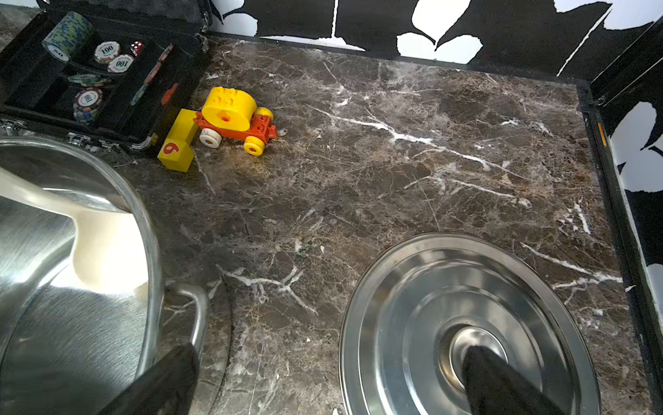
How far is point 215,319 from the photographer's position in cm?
30.8

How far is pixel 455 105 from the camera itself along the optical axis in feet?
1.414

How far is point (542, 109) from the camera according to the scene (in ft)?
1.418

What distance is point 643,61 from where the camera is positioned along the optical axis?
41.9 centimetres

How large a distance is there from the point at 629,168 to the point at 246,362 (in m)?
0.610

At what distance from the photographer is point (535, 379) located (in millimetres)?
281

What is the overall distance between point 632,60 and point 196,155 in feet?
2.218

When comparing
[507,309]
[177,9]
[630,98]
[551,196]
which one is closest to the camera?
[507,309]

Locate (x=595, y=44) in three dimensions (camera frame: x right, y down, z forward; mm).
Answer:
(413, -238, 431)

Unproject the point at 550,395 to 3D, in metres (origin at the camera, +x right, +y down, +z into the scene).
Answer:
(0.220, 0.175, 0.285)

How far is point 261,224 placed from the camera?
352 millimetres

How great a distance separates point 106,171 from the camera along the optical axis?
0.187 meters

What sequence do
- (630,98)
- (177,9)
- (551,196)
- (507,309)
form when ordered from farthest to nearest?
(630,98)
(177,9)
(551,196)
(507,309)

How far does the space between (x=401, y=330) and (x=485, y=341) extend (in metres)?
0.083

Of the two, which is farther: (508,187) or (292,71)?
(292,71)

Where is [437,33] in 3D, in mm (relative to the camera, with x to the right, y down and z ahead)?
(176, -269, 452)

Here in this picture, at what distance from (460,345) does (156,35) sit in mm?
586

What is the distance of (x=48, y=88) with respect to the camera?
0.393 m

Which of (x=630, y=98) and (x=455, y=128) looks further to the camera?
(x=630, y=98)

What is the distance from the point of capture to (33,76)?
406mm

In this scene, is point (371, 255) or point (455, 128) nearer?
point (371, 255)

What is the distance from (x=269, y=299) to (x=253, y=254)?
54 millimetres

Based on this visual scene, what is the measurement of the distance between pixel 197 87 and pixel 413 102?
34.4cm
